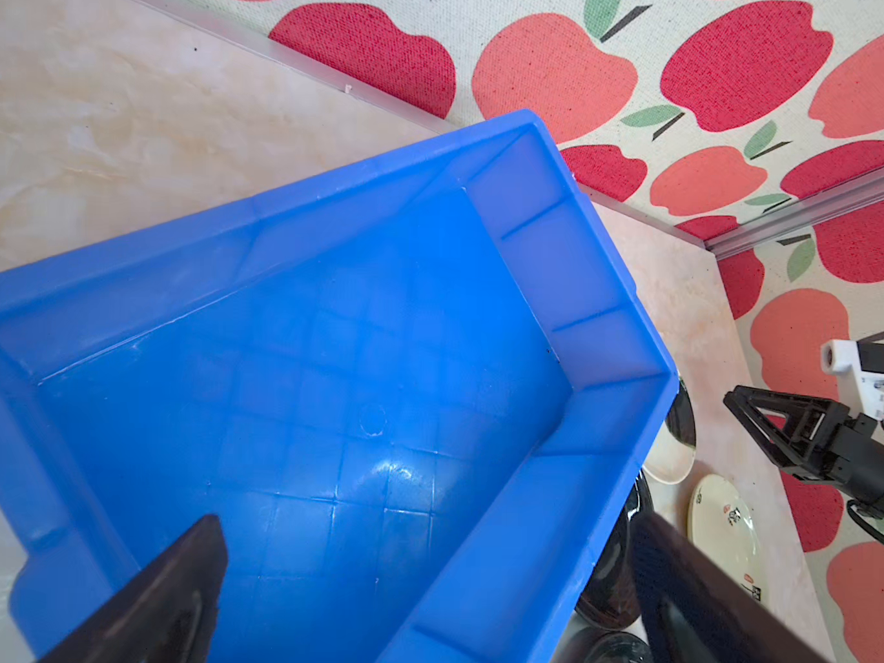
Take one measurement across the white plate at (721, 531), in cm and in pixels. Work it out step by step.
Actual span ≈ 14.8 cm
Edge pixels: (696, 487), (766, 599)
Apparent span = √((766 - 696)² + (599 - 487)²) = 132 px
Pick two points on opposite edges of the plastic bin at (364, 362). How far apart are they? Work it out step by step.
Actual span ≈ 38.2 cm
Edge pixels: (26, 551), (666, 351)
Apparent span = √((666 - 26)² + (551 - 351)²) = 671 px
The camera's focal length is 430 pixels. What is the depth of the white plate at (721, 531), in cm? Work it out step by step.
Depth = focal length × actual span / apparent span = 430 × 14.8 / 132 = 48.2 cm
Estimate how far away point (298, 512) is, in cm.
24.3
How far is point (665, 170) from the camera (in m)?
0.601
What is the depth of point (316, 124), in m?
0.345
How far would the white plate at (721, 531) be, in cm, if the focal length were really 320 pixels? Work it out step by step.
Depth = focal length × actual span / apparent span = 320 × 14.8 / 132 = 35.9 cm
